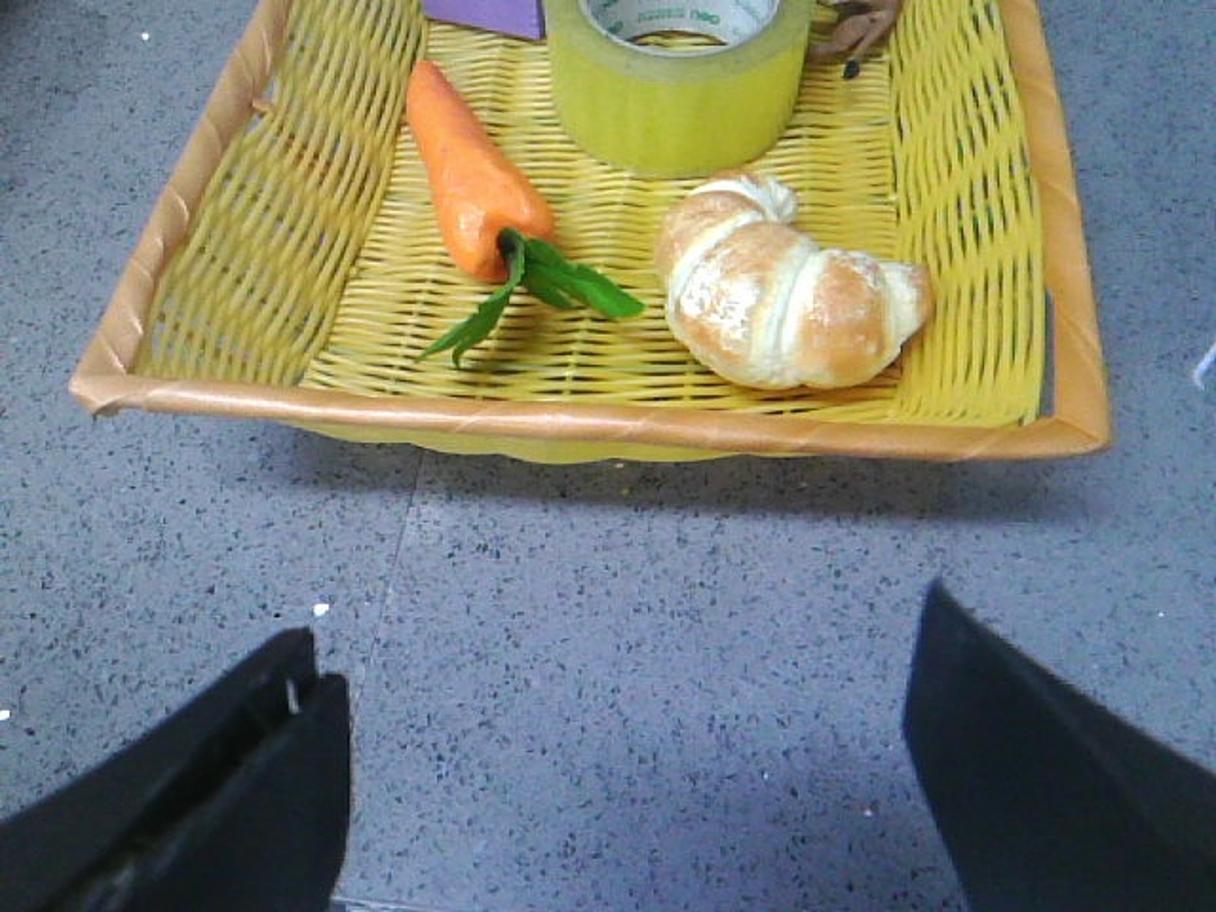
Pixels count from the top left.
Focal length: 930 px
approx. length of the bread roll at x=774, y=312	9.0cm
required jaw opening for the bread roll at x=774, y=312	5.2cm
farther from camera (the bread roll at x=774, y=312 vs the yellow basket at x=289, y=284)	The yellow basket
